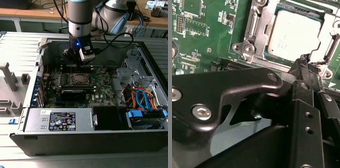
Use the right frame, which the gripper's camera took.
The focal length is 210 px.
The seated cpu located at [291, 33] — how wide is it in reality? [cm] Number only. 4.4
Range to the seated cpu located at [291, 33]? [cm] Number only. 18.6
